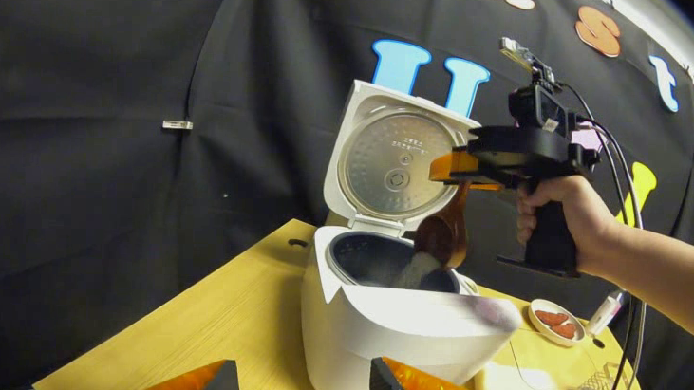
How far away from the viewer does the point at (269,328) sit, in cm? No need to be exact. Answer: 40 cm or so.
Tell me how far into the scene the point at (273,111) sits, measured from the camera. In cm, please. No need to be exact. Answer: About 85 cm.
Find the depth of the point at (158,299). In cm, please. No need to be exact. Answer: Close to 84 cm.
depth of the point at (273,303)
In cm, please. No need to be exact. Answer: Around 46 cm.
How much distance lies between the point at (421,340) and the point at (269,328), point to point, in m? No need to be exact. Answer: That's roughly 0.25 m.
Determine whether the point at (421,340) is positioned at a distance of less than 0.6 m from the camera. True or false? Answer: True.
